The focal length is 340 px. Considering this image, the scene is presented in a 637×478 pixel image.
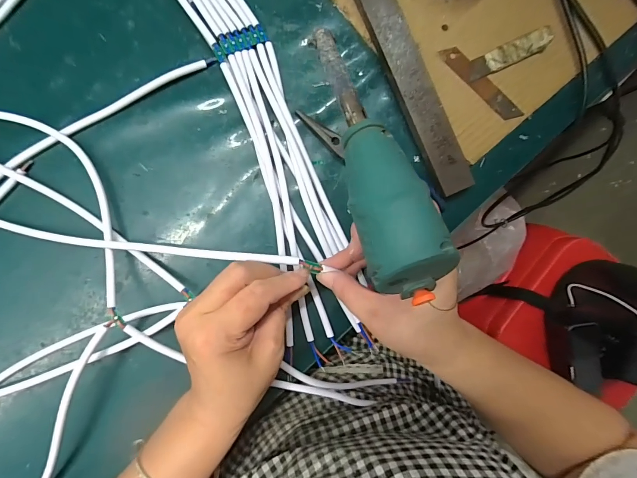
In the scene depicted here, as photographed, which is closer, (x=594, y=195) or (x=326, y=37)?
(x=326, y=37)

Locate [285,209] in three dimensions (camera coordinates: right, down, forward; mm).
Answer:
(-28, -26, 295)

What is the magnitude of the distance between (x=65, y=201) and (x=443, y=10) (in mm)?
380

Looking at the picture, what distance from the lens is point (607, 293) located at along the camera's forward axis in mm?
602

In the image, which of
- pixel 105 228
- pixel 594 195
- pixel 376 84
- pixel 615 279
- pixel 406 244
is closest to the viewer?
pixel 406 244

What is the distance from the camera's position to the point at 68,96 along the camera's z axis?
0.297 metres

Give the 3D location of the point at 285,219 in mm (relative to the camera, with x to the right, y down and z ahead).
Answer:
(-29, -17, 295)

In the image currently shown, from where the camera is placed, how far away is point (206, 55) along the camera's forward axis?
304 mm

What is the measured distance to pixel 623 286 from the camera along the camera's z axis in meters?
0.598

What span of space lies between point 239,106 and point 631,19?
0.376 meters

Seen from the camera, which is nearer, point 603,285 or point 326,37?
point 326,37

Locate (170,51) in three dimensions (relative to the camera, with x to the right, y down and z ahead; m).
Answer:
(-0.133, -0.169, 0.304)

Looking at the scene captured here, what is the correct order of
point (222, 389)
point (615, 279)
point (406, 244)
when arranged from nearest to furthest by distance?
1. point (406, 244)
2. point (222, 389)
3. point (615, 279)

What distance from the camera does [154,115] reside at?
301mm

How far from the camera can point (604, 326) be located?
59.6 cm

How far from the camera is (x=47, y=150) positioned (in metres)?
0.291

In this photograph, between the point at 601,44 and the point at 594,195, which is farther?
the point at 594,195

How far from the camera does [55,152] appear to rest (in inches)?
11.52

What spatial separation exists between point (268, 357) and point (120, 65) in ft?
0.932

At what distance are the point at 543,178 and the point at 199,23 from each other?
972mm

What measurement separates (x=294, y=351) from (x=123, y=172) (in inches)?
8.62

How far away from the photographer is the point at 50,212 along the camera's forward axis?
29.1 centimetres

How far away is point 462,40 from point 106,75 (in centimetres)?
32.6
